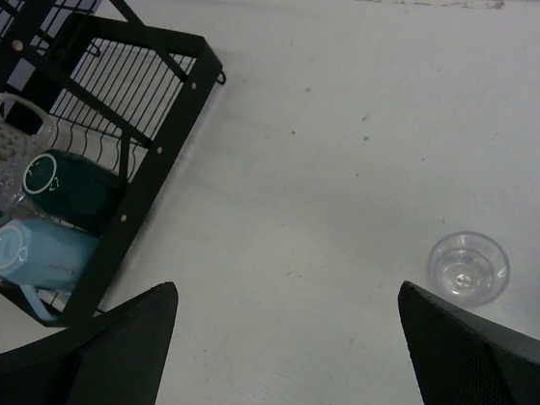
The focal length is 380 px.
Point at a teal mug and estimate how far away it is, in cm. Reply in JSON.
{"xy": [64, 185], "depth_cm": 40.1}
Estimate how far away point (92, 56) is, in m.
0.627
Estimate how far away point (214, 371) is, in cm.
42.9
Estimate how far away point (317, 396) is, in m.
0.387
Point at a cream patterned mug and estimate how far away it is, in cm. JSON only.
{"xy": [6, 135], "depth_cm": 48.3}
